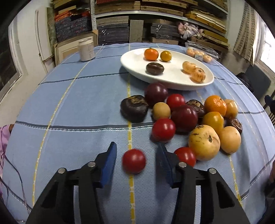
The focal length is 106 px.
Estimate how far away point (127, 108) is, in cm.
15.2
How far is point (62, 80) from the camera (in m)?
0.248
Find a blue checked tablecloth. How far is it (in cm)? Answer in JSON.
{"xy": [77, 103], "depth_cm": 18.5}
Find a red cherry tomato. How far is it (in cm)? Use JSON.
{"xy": [133, 161], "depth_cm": 10.2}
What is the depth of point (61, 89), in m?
0.217
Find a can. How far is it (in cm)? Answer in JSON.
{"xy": [86, 50], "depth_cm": 30.8}
